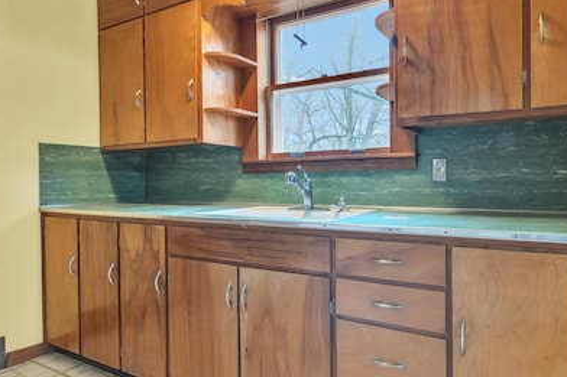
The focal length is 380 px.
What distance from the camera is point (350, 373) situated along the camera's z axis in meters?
1.35

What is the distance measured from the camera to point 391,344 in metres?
1.25

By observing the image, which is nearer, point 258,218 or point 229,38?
point 258,218

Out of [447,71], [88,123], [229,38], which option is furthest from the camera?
[88,123]

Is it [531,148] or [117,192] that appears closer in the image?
[531,148]

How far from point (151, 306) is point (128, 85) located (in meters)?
1.52

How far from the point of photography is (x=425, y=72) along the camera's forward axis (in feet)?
4.81

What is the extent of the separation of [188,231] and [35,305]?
150cm

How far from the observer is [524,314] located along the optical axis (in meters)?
1.00

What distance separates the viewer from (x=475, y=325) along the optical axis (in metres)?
1.08

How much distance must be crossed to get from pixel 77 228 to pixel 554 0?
2.65 meters

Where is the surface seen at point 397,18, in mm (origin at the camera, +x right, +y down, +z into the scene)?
(490, -727, 1536)

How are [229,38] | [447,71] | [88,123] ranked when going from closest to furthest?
[447,71], [229,38], [88,123]

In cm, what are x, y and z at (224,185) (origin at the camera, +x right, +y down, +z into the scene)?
(-37, -2, 271)

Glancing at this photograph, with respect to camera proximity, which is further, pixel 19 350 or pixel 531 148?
pixel 19 350

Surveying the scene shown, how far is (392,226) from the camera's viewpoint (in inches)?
49.4

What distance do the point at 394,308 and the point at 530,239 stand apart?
1.63ft

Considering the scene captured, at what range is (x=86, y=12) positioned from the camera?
9.54ft

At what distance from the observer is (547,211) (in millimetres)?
1462

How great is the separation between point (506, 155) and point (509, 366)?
944mm

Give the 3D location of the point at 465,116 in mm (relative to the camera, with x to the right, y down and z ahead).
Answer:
(733, -291, 1402)

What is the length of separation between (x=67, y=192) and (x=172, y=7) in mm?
1428

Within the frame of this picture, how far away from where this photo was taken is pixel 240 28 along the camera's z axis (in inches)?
99.8
